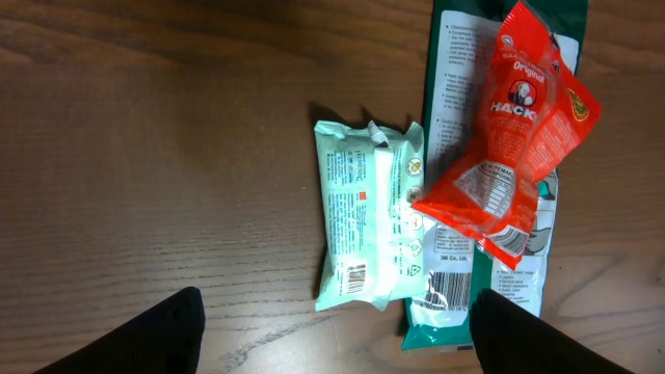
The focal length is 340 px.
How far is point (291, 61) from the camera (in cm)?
22.6
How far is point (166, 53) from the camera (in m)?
0.205
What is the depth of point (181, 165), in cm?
21.4
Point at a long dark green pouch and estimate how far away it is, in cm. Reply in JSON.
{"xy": [462, 271], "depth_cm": 26.4}
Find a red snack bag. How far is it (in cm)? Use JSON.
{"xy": [538, 109], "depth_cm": 21.2}
